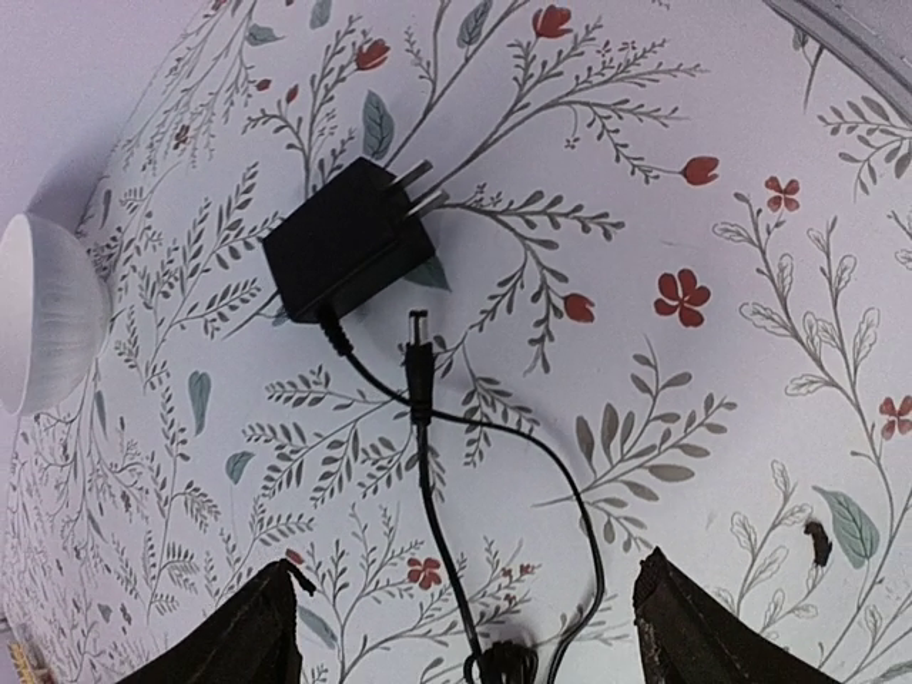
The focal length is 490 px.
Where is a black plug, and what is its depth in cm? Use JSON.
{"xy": [356, 235], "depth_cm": 14.3}
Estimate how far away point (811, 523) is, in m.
0.113
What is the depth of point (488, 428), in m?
0.153
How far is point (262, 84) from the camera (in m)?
0.198
